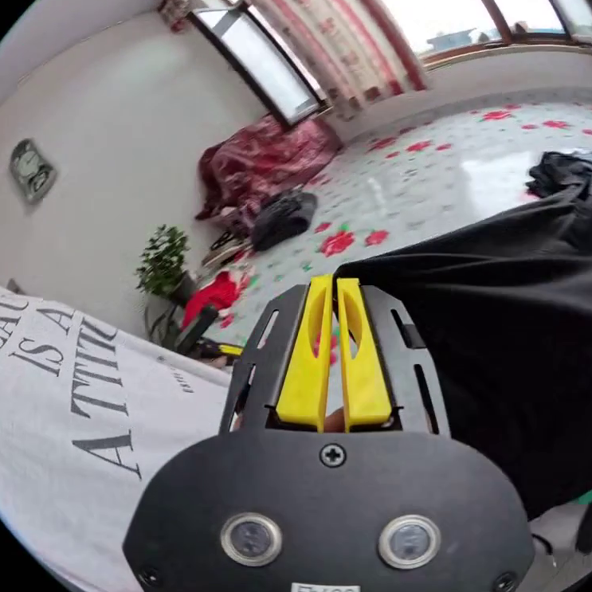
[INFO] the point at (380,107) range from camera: 141 centimeters
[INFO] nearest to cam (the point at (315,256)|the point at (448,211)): the point at (448,211)
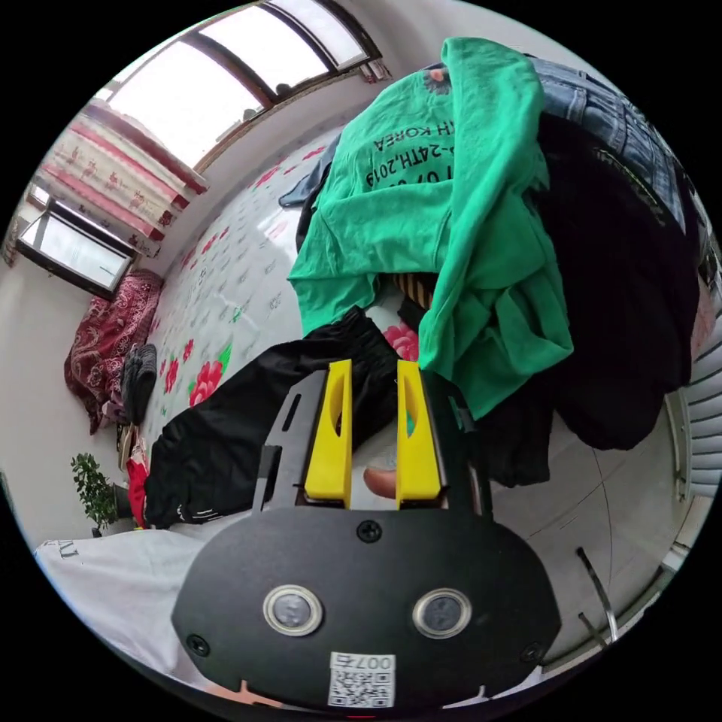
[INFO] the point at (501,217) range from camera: 10 centimeters
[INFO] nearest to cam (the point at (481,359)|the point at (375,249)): the point at (481,359)
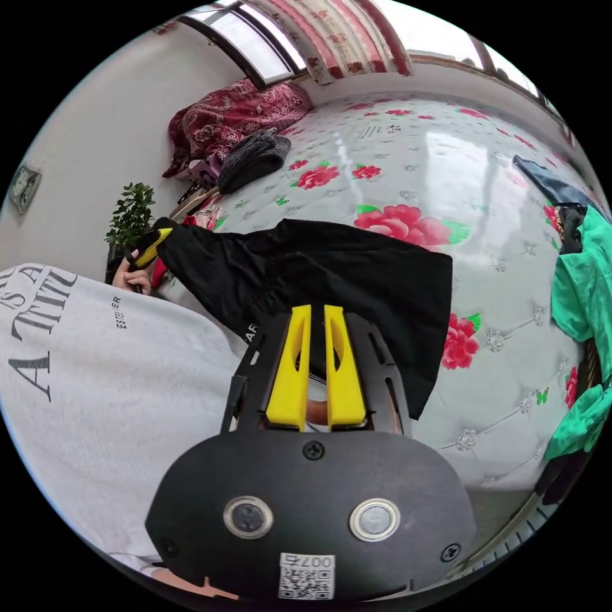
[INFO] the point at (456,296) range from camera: 24 centimeters
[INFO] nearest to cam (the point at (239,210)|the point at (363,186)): the point at (363,186)
